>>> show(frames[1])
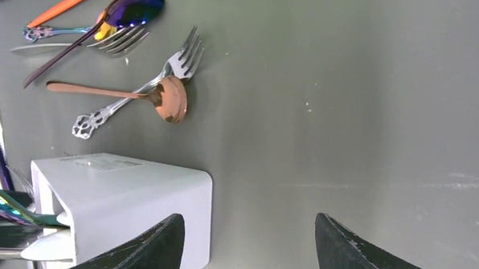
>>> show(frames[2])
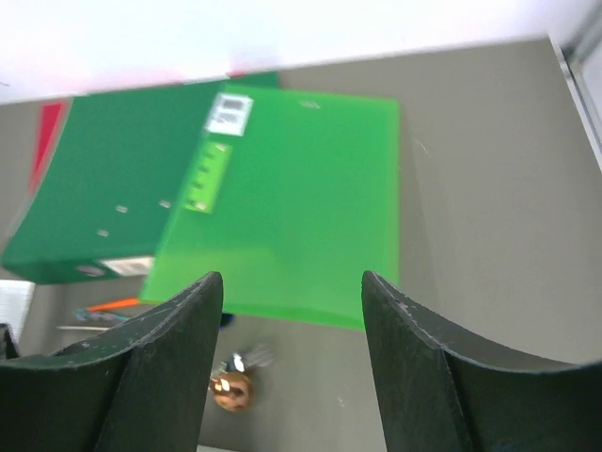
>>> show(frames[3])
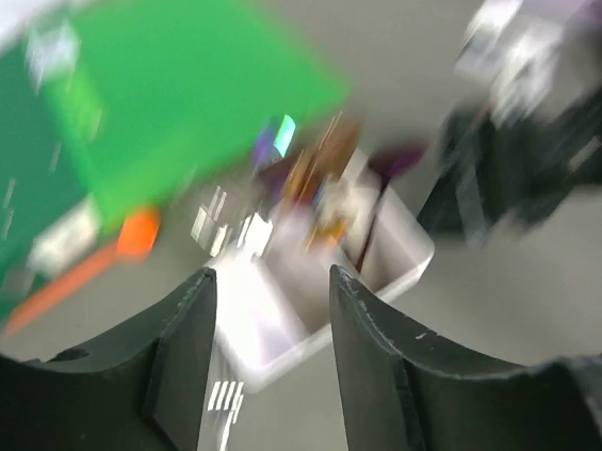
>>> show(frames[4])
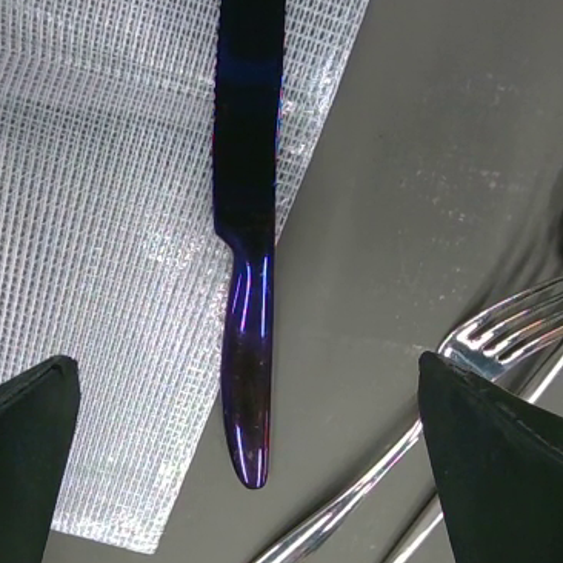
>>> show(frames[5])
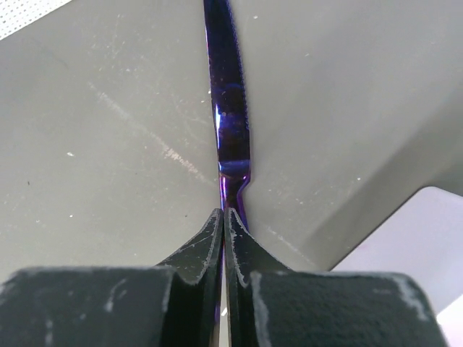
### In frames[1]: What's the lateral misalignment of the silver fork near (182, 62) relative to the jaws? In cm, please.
Left 5.9 cm.

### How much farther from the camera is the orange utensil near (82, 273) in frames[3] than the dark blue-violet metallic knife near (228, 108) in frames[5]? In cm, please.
26.8 cm.

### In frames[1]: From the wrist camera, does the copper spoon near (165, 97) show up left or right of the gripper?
Left.

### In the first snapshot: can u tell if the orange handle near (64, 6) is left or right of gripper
Left.

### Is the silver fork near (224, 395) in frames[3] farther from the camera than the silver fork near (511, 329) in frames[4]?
Yep.

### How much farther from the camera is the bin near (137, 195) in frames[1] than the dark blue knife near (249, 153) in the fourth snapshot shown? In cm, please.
3.0 cm.

